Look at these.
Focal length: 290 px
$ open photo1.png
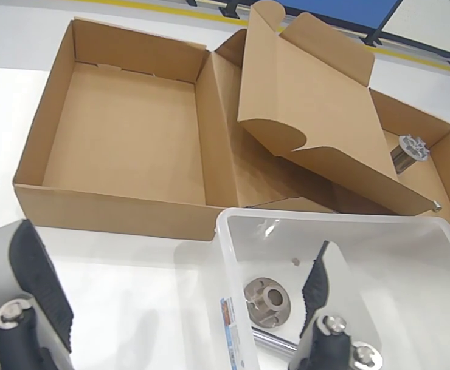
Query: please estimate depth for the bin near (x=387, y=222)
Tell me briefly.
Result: Close to 14.0 inches.
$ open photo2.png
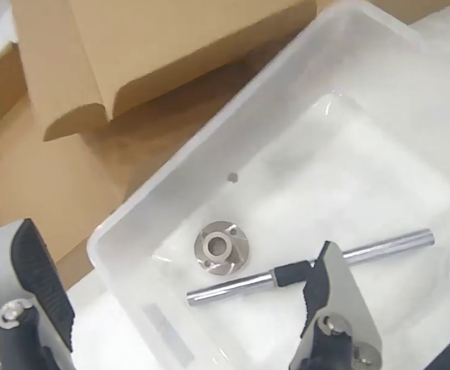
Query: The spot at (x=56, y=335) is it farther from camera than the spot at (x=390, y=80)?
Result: no
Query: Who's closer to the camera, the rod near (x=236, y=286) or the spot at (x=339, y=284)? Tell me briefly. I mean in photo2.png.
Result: The nearer one is the spot at (x=339, y=284).
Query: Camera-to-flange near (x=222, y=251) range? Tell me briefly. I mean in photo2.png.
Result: Its depth is about 11.5 inches.
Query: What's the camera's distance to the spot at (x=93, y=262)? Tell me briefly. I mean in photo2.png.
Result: Estimated at 8.8 inches.
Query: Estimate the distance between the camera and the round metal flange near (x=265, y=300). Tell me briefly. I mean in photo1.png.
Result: 12.5 inches from the camera.
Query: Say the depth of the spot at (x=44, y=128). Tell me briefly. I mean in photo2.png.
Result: The camera is 9.4 inches from the spot at (x=44, y=128).
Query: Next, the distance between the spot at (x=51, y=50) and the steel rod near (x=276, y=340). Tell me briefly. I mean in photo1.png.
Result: Looks like 65.1 inches.
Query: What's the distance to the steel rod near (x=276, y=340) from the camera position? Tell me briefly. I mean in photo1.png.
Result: About 12.0 inches.
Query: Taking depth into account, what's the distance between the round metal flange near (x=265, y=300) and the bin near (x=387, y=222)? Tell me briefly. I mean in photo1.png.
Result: Roughly 6.3 inches.
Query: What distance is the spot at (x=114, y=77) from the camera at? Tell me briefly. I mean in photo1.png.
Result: It's about 18.6 inches away.
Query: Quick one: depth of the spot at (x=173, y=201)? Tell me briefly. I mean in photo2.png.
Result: The camera is 11.8 inches from the spot at (x=173, y=201).
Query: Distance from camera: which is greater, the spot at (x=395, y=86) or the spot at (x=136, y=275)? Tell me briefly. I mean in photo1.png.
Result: The spot at (x=395, y=86) lies farther out.
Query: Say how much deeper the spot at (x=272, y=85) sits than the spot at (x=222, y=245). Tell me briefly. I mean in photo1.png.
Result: 7.1 inches farther.
